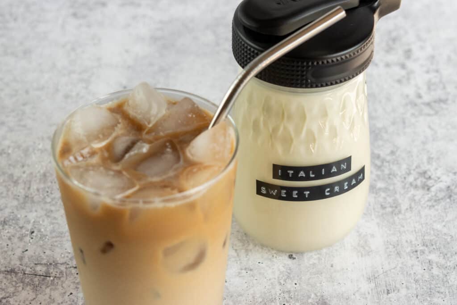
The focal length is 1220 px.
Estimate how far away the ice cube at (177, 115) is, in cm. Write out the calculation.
Opposite edges: (144, 133), (210, 114)
True size ~ 3.4 cm
Size in pixels = sqrt((210 - 144)**2 + (133 - 114)**2) = 69 px
Distance = focal length * true size / size in pixels = 1220 * 3.4 / 69 = 60.1 cm
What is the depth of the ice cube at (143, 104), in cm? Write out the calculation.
Opposite edges: (131, 91), (162, 116)
True size ~ 2.0 cm
Size in pixels = sqrt((162 - 131)**2 + (116 - 91)**2) = 40 px
Distance = focal length * true size / size in pixels = 1220 * 2.0 / 40 = 61.0 cm
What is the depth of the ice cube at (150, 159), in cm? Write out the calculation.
Opposite edges: (120, 163), (181, 157)
True size ~ 2.9 cm
Size in pixels = sqrt((181 - 120)**2 + (163 - 157)**2) = 61 px
Distance = focal length * true size / size in pixels = 1220 * 2.9 / 61 = 58.0 cm
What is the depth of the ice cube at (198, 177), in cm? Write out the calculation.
Opposite edges: (178, 185), (223, 167)
True size ~ 2.3 cm
Size in pixels = sqrt((223 - 178)**2 + (185 - 167)**2) = 48 px
Distance = focal length * true size / size in pixels = 1220 * 2.3 / 48 = 58.5 cm
